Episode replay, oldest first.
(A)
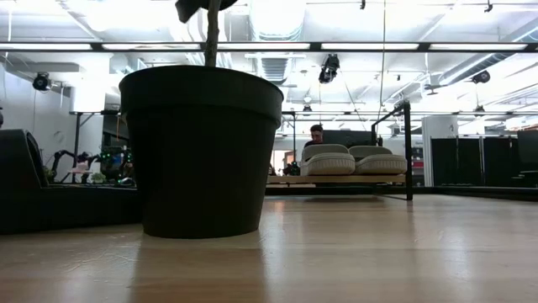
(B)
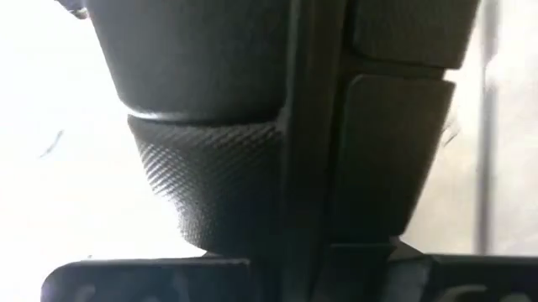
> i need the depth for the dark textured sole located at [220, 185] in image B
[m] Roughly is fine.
0.05
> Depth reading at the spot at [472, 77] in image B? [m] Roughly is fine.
2.01
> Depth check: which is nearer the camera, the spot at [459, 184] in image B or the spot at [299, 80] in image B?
spot at [299, 80] in image B
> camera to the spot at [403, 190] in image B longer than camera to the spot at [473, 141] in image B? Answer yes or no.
No.
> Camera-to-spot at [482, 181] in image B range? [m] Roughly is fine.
1.64
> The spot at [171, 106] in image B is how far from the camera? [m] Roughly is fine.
0.05
